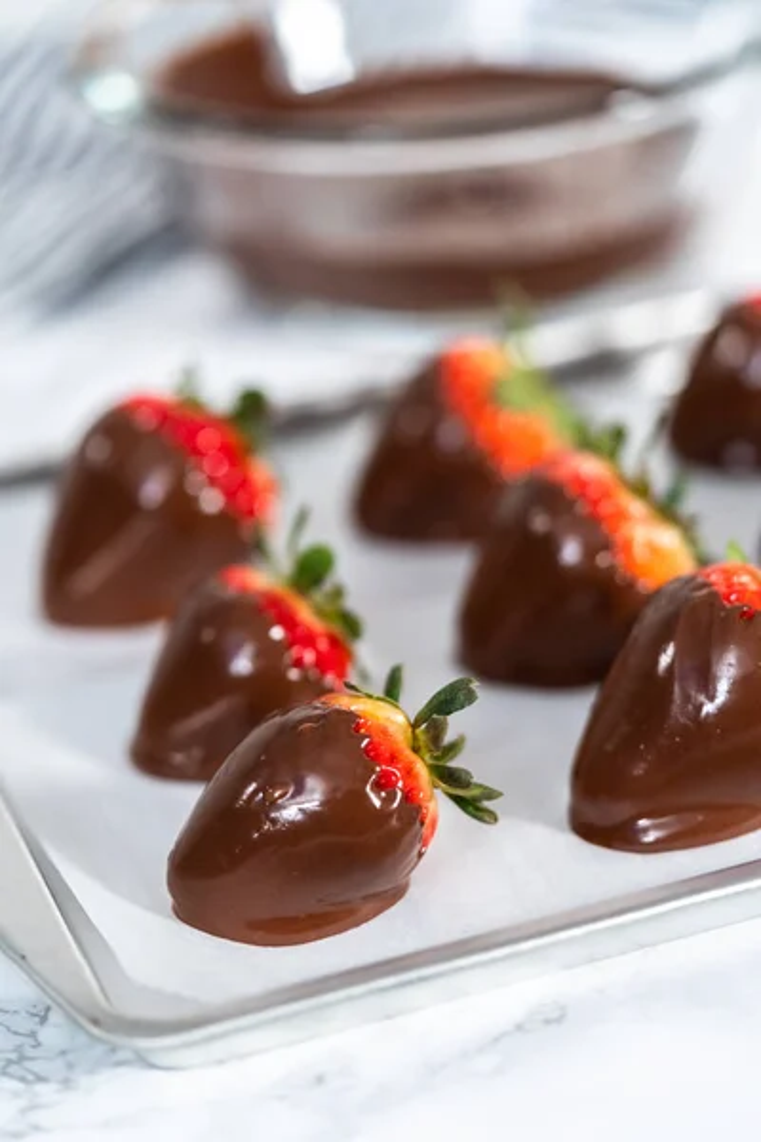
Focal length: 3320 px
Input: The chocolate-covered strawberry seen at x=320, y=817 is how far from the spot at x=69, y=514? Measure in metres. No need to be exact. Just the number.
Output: 0.15
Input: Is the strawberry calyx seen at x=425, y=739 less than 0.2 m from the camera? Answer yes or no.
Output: No
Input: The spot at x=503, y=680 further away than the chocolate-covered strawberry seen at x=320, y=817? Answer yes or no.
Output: Yes
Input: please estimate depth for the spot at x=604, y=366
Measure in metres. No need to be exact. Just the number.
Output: 0.70
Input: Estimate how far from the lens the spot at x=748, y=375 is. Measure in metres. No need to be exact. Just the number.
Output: 0.63
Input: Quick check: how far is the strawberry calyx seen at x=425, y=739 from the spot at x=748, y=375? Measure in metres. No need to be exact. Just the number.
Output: 0.18
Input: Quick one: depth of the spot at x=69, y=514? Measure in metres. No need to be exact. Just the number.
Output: 0.61
